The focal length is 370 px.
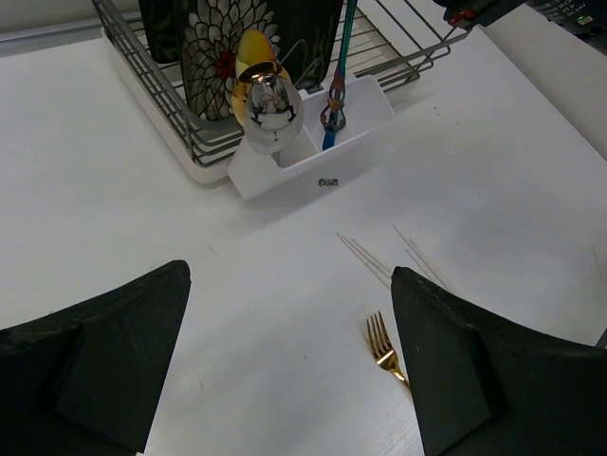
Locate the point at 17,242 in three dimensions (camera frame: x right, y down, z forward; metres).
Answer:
(-0.265, 0.010, 0.341)

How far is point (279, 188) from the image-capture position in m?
0.454

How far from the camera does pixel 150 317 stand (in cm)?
11.4

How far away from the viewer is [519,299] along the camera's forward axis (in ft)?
1.636

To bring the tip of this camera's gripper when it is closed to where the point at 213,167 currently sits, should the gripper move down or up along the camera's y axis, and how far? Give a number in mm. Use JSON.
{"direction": "up", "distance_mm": 81}

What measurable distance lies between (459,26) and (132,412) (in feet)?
0.907

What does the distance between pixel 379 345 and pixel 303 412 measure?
0.109 metres

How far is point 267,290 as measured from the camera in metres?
0.397

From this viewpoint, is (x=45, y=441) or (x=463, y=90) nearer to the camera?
(x=45, y=441)

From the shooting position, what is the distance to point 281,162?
0.346 metres

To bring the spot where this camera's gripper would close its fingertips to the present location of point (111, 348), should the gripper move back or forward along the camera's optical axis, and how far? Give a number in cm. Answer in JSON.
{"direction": "back", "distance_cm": 5.8}

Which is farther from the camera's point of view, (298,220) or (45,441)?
(298,220)

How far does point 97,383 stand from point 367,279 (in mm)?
375

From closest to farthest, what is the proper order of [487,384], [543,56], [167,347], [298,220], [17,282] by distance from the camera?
[487,384]
[167,347]
[17,282]
[298,220]
[543,56]

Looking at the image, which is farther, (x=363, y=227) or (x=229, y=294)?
(x=363, y=227)

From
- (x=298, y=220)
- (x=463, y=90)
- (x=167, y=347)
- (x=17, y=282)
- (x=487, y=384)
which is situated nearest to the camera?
(x=487, y=384)

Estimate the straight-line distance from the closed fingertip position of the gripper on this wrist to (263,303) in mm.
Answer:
250

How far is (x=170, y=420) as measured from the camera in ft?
1.053

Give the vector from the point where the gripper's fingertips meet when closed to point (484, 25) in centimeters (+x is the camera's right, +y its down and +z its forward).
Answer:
(12.1, -14.8, 8.5)

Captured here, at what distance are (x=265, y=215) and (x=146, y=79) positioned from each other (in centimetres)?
18.5

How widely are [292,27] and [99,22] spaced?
27.6 cm

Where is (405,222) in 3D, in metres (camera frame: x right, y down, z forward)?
(0.135, -0.011, 0.493)

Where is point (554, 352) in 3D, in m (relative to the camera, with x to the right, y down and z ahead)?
(0.042, 0.020, 0.061)

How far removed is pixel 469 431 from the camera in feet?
0.263

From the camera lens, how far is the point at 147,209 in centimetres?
39.2

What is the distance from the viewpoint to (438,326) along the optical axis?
99mm

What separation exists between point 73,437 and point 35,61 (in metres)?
0.493
